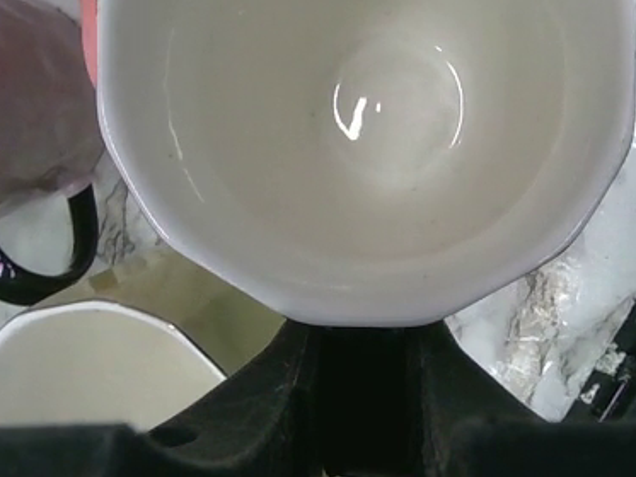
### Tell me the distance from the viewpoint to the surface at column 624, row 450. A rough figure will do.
3 cm

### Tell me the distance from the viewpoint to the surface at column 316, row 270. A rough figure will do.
11 cm

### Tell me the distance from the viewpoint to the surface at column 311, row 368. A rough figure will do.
10 cm

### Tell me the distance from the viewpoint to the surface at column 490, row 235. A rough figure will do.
11 cm

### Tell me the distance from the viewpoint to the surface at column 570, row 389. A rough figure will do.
26 cm

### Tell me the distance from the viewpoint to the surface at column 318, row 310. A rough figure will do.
11 cm

